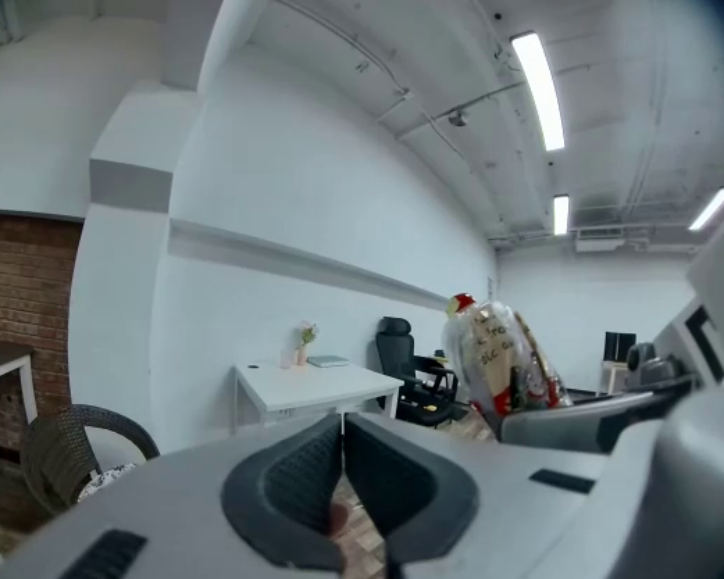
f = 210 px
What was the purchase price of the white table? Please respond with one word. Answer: Unknown
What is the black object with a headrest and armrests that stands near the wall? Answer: An office chair
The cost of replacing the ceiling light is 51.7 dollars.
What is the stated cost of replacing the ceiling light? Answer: The stated cost of replacing the ceiling light is 51.7 dollars.
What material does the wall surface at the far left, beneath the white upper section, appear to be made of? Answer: Reddish-brown brick
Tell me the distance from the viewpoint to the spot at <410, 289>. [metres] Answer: 2.23 m
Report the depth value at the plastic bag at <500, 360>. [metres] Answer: 0.14 m
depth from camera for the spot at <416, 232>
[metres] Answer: 2.18 m
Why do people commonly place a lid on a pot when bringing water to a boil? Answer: A lid traps heat and steam, which helps the water boil more quickly.
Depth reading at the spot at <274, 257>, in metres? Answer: 1.27 m
